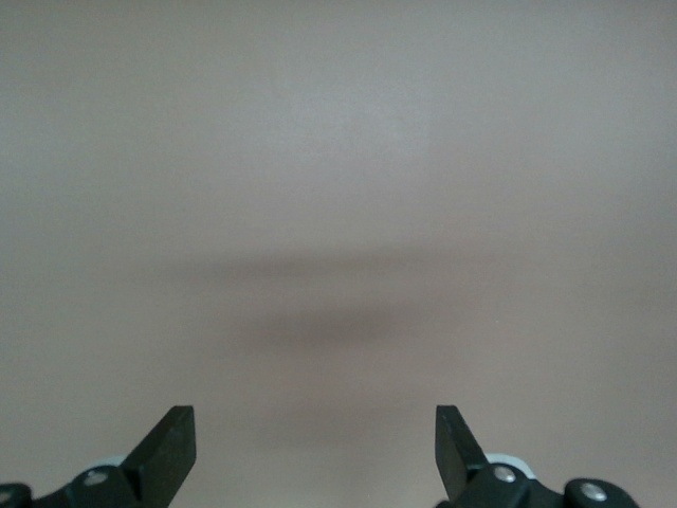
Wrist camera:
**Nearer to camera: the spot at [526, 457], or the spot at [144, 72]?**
the spot at [144, 72]

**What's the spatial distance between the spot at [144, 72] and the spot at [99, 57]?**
5.2 cm

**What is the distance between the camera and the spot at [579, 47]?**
48.3 cm

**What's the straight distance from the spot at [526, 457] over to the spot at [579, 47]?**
55.7 cm

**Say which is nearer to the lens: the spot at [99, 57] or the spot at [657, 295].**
the spot at [99, 57]

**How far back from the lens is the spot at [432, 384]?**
57.4 cm

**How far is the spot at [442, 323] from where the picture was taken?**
55.6 cm

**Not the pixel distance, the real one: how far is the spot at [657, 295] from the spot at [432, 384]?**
32.7 cm

